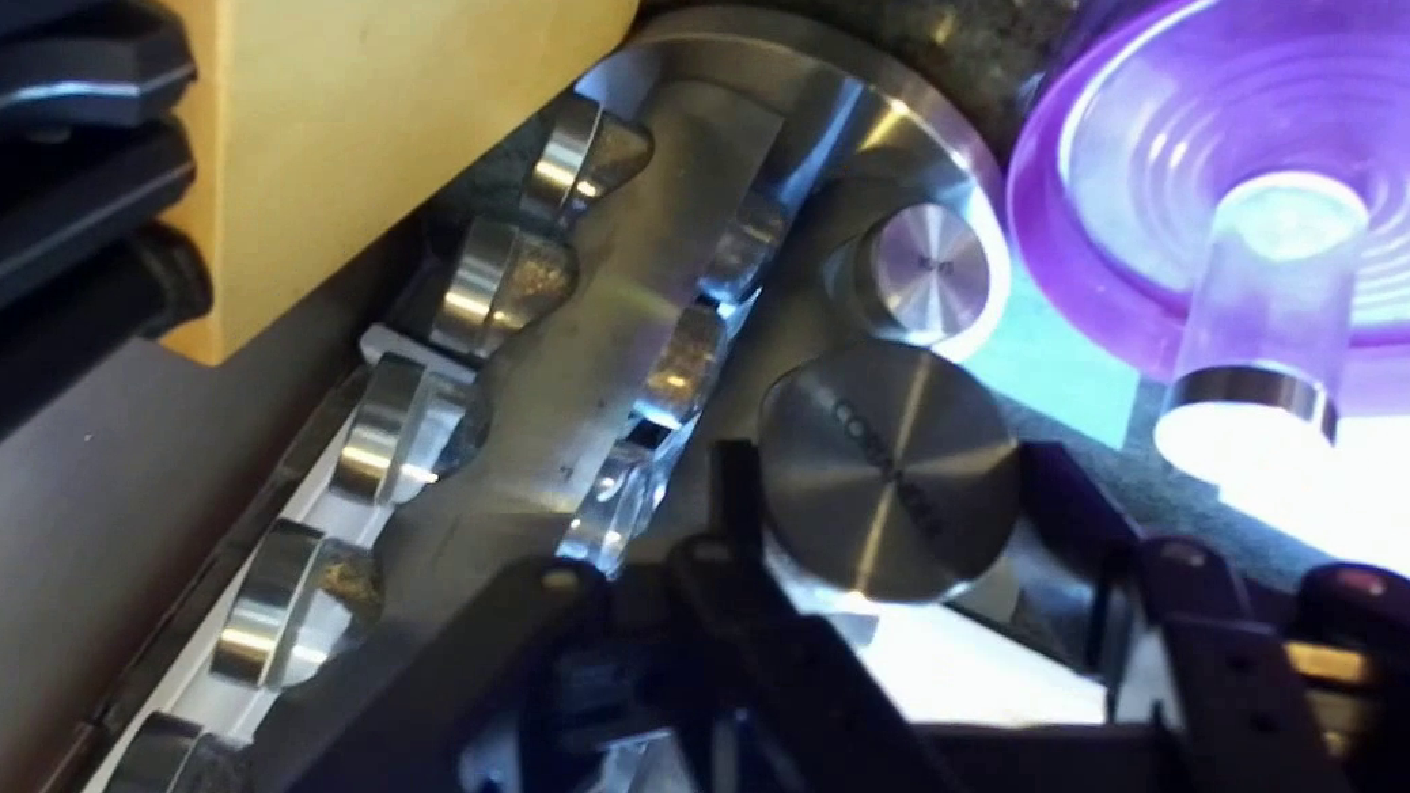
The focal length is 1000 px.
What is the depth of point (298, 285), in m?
0.209
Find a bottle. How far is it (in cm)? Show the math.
Position in the image: (891, 471)
Opposite edges: (888, 342), (888, 603)
Apparent size = 603 - 342 = 261 px
Actual size ≈ 4.2 cm
Distance from the camera = focal length * actual size / apparent size = 1000 * 4.2 / 261 = 16.1 cm
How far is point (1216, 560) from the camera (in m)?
0.125
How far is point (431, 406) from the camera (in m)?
0.278
